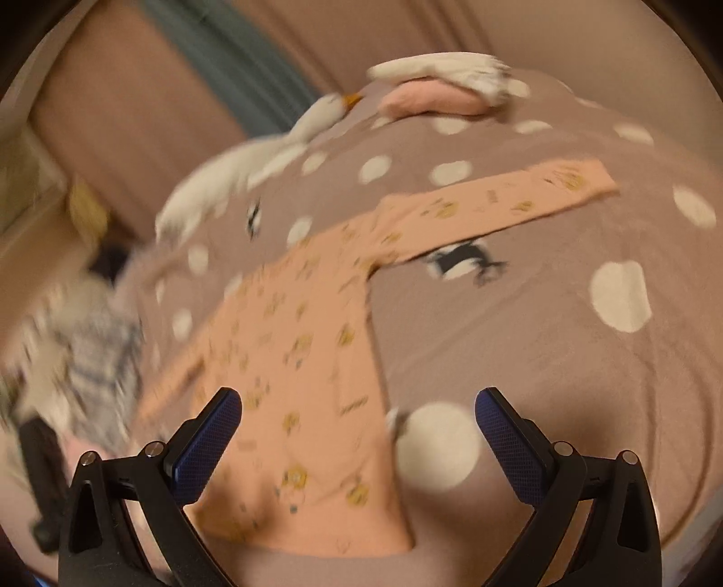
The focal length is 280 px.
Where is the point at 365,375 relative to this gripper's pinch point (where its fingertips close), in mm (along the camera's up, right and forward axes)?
(-22, 3, 114)

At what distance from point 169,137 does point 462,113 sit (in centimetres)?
142.0

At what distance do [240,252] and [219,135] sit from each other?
972 millimetres

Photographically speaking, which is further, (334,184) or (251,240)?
(251,240)

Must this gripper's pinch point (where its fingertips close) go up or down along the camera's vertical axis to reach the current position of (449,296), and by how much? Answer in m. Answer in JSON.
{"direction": "up", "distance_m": 0.049}

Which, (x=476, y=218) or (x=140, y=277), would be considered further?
(x=140, y=277)

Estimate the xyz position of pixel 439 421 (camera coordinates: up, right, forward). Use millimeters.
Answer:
(-82, 58, 186)

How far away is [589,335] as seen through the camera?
15.1cm

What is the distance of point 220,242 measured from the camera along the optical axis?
65.2 centimetres

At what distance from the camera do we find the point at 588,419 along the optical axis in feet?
0.403

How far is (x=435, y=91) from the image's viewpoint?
0.400m

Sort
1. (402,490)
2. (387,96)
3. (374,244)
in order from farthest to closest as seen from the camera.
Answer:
(387,96) → (374,244) → (402,490)

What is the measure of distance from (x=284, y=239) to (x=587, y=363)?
54.5 centimetres

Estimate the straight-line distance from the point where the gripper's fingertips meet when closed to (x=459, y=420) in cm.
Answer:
9.5

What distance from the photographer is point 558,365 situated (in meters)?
0.156

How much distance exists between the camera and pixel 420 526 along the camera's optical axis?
14.2 centimetres

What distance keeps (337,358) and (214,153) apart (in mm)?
1427

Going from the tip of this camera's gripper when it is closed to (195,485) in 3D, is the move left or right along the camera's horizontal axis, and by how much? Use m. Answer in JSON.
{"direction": "left", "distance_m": 0.054}

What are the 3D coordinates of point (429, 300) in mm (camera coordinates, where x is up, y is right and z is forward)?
(9, 65, 258)

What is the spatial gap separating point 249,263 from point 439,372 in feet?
1.653

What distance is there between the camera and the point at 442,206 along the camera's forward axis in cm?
32.5

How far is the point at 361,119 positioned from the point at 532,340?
2.192 feet

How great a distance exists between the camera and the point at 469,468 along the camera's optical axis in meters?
0.153

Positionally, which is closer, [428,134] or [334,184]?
[428,134]

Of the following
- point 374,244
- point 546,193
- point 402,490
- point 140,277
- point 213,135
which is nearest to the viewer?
point 402,490

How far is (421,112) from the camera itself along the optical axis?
1.531 ft

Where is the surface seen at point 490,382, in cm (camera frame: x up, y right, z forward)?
(-5.3, 9.5, 18.1)
